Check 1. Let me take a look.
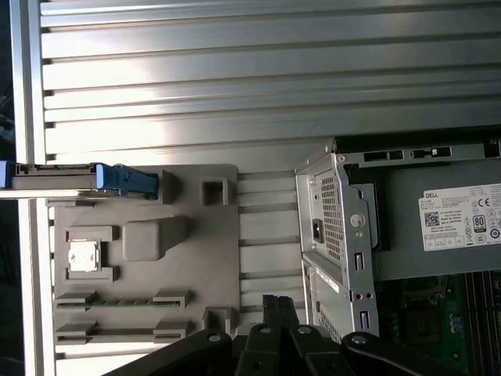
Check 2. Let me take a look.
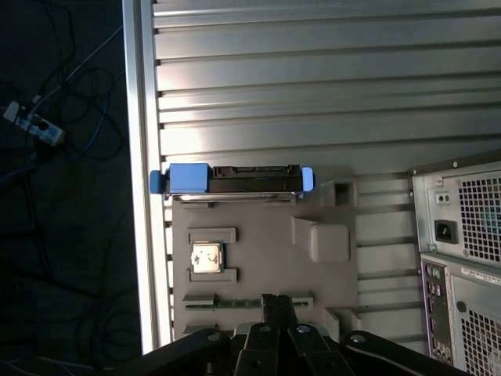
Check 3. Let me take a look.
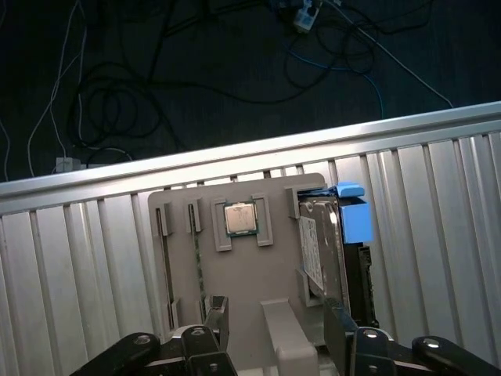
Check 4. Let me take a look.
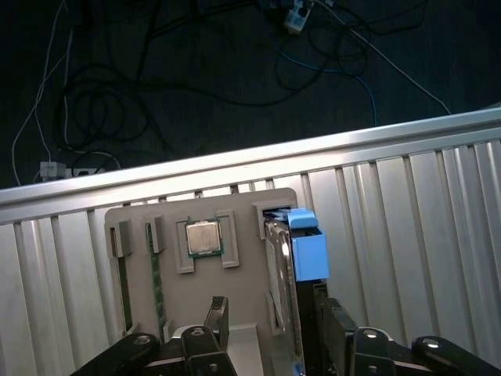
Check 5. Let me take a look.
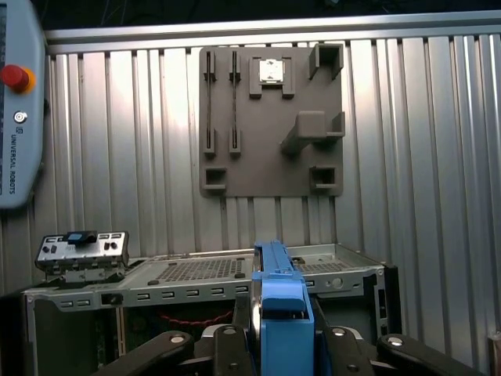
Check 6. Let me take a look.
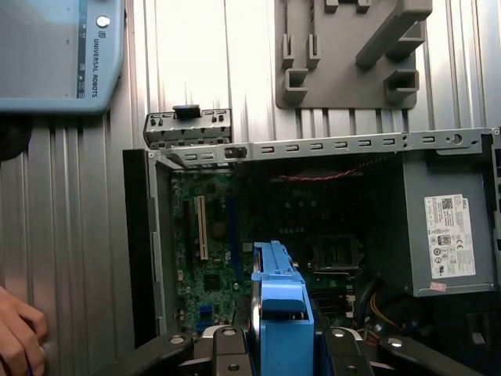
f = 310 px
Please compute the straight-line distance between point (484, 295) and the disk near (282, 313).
approximately 279 mm
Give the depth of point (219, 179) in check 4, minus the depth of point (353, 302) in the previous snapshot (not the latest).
55 mm
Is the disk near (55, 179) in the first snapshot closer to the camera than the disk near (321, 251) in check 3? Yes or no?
yes
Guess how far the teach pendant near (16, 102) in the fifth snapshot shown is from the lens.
approximately 413 mm
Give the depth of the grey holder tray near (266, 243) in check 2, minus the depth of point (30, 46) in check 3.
-813 mm
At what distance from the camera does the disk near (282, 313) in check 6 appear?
approximately 119 mm
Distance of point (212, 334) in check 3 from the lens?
approximately 105 mm
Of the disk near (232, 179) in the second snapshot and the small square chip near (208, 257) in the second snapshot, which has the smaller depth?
the disk
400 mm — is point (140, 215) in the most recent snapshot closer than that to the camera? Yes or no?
yes
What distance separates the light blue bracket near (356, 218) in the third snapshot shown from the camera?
approximately 212 mm
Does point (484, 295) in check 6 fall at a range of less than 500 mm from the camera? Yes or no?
yes
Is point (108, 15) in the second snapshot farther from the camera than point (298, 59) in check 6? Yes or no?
yes
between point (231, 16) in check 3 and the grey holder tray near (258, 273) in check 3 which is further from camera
point (231, 16) in check 3
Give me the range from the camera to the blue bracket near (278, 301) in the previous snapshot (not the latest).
approximately 112 mm
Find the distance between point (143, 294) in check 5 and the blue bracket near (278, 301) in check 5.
approximately 200 mm
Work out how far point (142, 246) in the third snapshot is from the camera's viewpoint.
approximately 363 mm
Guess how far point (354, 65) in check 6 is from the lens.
approximately 449 mm
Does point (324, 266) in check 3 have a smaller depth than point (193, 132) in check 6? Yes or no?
yes
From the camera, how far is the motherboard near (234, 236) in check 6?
approximately 425 mm
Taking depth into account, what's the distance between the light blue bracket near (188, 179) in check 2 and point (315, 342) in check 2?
approximately 141 mm
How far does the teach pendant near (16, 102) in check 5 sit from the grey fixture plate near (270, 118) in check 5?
approximately 347 mm
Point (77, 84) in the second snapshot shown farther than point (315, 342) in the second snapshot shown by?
approximately 1090 mm
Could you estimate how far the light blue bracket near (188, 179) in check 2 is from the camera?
approximately 214 mm
